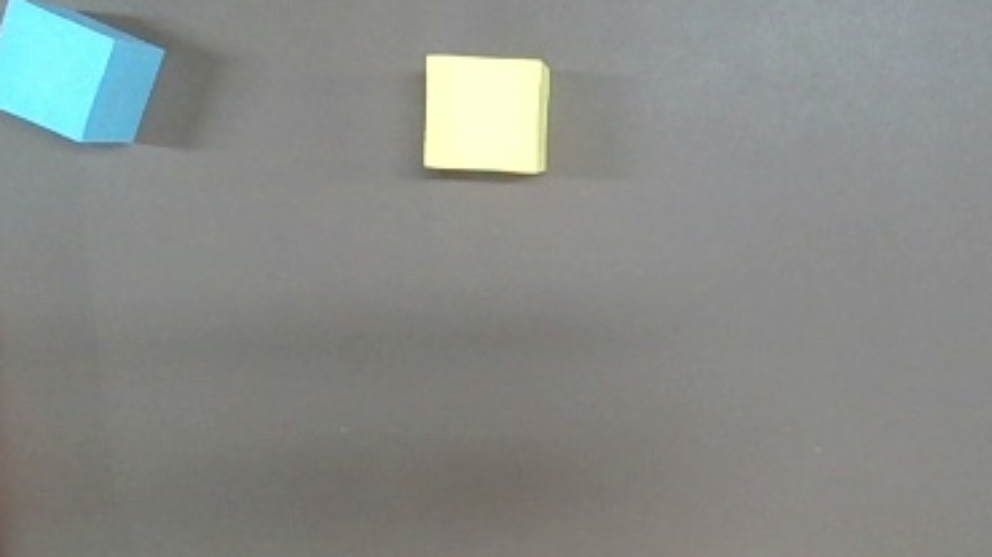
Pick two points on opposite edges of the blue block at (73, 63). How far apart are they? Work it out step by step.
Real size ~ 6.4 cm
Edges: (52, 129), (89, 17)
Size in pixels = sqrt((89 - 52)**2 + (129 - 17)**2) = 118 px
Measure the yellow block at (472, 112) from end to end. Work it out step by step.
Real size ~ 6.4 cm
Edges: (428, 111), (545, 116)
Size in pixels = sqrt((545 - 428)**2 + (116 - 111)**2) = 117 px
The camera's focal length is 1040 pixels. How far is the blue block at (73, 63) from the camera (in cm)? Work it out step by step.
Distance = focal length * real size / size in pixels = 1040 * 6.4 / 118 = 56.4 cm
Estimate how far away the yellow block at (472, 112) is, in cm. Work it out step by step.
Distance = focal length * real size / size in pixels = 1040 * 6.4 / 117 = 56.9 cm
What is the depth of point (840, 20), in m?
0.61
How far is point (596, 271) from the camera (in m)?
0.63
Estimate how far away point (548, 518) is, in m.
0.66
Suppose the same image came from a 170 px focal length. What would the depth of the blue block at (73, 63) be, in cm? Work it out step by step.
Distance = focal length * real size / size in pixels = 170 * 6.4 / 118 = 9.2 cm
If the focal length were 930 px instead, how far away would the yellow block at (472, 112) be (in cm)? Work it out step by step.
Distance = focal length * real size / size in pixels = 930 * 6.4 / 117 = 50.9 cm
